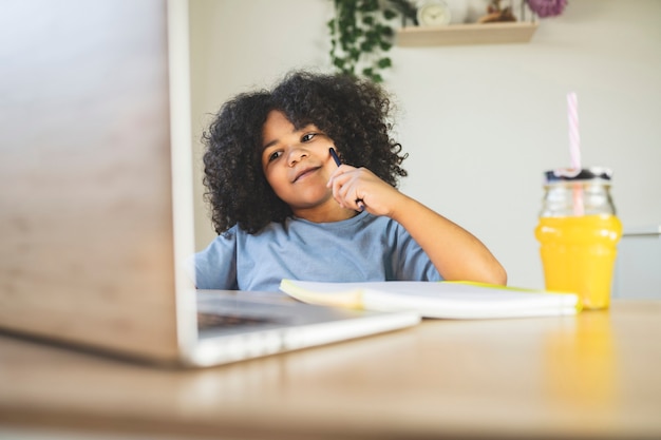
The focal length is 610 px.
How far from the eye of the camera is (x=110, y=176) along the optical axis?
0.91 feet

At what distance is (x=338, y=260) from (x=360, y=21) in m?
1.75

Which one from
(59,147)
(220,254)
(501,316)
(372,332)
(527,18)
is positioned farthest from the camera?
(527,18)

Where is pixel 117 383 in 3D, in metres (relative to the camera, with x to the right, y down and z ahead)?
(-0.08, 0.06, 0.24)

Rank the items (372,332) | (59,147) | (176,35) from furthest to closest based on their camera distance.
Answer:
(372,332)
(59,147)
(176,35)

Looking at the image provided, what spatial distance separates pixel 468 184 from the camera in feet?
9.05

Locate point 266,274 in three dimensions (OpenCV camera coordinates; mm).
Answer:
(-134, 115, 1277)

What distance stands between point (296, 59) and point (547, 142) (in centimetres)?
121

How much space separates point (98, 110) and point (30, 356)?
4.9 inches

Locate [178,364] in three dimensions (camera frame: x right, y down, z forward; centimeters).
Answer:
(-7, 6, 27)

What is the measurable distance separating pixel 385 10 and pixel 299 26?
16.4 inches

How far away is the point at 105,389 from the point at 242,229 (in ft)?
4.12

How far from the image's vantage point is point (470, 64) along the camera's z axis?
9.01 feet

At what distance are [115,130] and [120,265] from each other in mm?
61

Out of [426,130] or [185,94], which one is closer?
[185,94]

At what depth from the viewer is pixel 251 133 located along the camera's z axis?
1575mm

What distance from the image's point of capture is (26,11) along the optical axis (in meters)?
0.33

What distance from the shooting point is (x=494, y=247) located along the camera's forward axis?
2713mm

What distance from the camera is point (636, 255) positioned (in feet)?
7.54

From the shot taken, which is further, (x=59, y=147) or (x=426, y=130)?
(x=426, y=130)

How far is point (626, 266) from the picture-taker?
7.48 feet

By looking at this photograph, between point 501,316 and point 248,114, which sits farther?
point 248,114

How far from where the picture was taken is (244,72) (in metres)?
2.88
